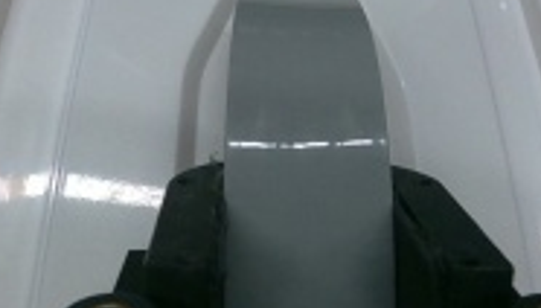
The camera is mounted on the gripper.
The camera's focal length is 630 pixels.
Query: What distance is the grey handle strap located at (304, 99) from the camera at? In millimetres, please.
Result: It's about 97 mm away.
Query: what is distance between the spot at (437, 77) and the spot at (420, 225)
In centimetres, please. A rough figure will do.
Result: About 12 cm apart.
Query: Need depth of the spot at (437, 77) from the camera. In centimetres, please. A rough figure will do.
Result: 20 cm.
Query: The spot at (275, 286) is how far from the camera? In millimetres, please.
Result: Roughly 87 mm from the viewpoint.
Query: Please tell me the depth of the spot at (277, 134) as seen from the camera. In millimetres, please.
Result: I'd say 93 mm.
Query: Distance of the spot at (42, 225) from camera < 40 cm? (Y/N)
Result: Y
